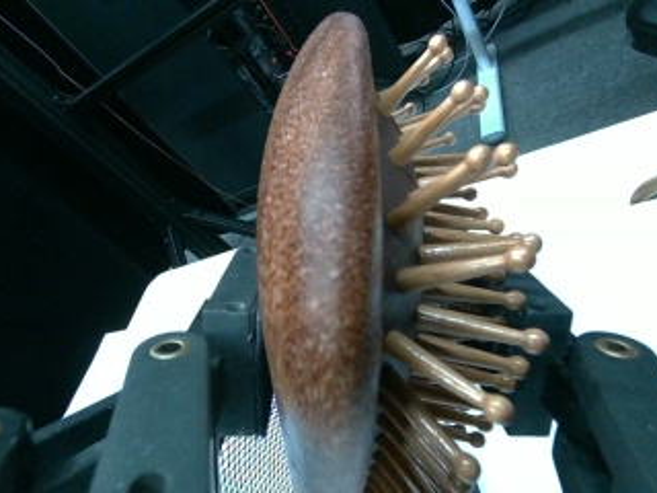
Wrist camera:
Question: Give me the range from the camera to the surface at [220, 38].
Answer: That's 157 cm.

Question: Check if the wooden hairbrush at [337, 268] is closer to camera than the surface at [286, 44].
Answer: Yes.

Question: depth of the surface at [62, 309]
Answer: I'd estimate 127 cm.

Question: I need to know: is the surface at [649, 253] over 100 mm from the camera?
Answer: Yes.

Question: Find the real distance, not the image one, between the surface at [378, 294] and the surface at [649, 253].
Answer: About 23 cm, straight-line.

